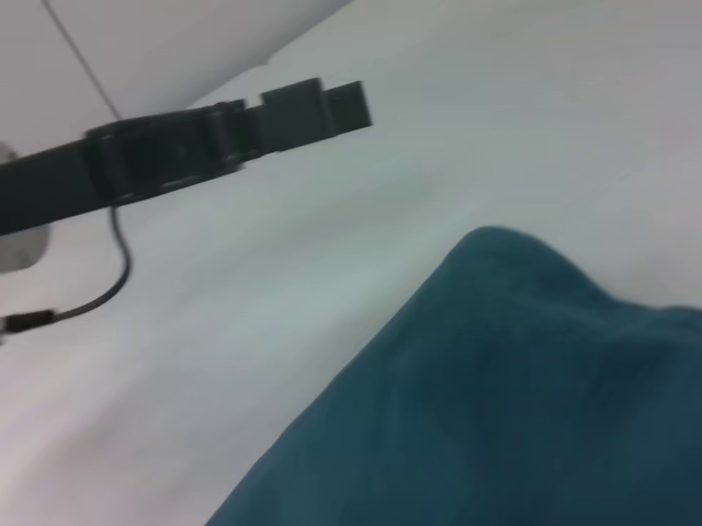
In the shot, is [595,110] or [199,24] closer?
[595,110]

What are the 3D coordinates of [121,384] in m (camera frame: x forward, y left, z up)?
(0.405, 0.143, -0.071)

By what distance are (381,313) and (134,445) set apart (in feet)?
0.491

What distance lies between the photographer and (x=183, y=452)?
34.1 centimetres

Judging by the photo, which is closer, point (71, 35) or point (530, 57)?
point (530, 57)

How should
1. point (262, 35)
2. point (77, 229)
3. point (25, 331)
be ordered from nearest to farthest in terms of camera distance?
point (25, 331), point (77, 229), point (262, 35)

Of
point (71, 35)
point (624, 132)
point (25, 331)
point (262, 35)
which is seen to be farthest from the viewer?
point (262, 35)

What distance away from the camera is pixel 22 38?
681 mm

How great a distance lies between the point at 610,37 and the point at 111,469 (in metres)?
0.467

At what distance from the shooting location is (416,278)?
1.247 ft

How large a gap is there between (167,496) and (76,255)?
1.023ft

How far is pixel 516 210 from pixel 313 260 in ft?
0.433

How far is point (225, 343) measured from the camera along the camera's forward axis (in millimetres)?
399

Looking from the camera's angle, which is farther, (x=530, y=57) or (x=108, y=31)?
(x=108, y=31)

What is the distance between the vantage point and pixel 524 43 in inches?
22.56

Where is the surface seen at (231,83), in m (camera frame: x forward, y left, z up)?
(0.770, 0.144, 0.211)

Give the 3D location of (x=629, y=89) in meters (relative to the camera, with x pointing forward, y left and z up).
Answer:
(0.456, -0.185, 0.121)

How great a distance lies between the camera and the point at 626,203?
0.367 m

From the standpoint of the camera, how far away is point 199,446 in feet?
1.114

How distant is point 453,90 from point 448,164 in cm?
11.6

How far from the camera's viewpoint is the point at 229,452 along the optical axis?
0.328 m

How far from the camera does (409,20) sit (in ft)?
2.365

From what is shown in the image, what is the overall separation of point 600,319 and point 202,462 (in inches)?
7.92
